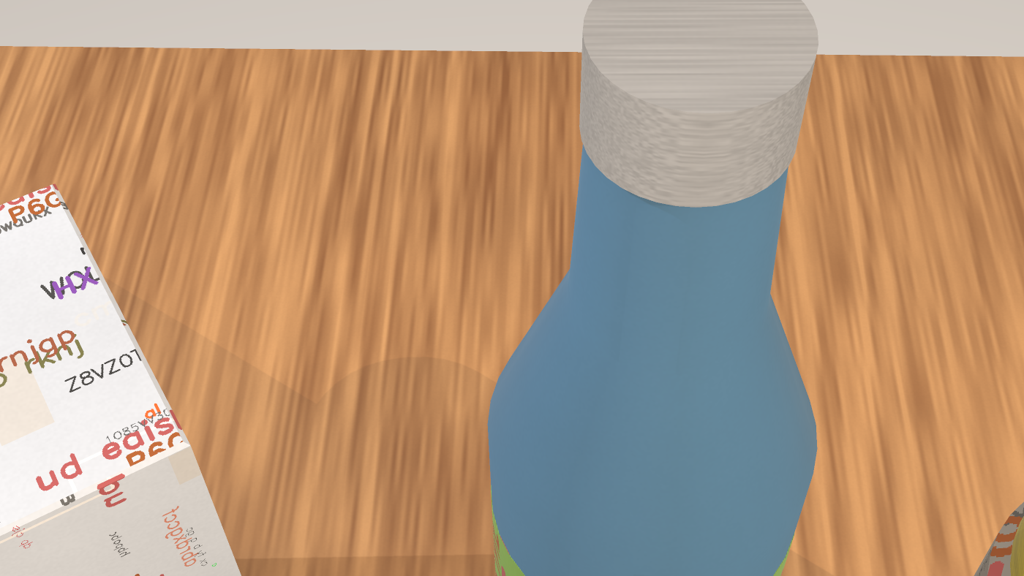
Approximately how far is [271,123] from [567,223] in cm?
11.9

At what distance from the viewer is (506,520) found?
0.24 m

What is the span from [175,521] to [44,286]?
49 millimetres

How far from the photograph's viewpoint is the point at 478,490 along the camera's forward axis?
0.39 m

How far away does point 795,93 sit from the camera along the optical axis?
6.46 inches

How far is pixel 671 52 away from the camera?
167 mm

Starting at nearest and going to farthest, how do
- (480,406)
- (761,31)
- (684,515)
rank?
(761,31), (684,515), (480,406)

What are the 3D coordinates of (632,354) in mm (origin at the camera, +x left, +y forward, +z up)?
(-18, 200, -10)

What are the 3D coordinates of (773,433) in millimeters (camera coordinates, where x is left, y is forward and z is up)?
(-43, 218, -24)

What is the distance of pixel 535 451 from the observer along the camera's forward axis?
0.22 m

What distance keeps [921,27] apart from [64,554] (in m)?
1.76

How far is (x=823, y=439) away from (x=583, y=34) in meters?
0.26

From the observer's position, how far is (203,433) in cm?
40.5

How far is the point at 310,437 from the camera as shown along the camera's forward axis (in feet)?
1.32

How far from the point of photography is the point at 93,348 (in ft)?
0.75

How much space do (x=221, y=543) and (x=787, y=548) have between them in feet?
0.34

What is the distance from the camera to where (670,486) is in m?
0.21

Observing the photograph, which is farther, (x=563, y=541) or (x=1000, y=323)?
(x=1000, y=323)

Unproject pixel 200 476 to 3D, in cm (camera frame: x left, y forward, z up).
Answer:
(5.3, 22.6, -3.2)

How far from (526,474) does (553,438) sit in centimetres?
1.2

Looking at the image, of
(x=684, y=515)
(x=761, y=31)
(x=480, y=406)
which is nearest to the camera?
(x=761, y=31)

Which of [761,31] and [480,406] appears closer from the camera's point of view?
[761,31]
